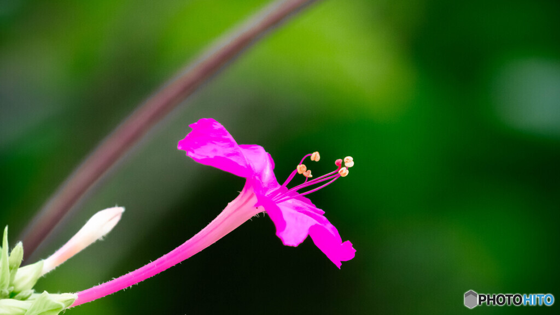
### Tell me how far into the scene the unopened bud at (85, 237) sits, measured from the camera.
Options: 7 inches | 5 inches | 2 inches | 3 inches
5 inches

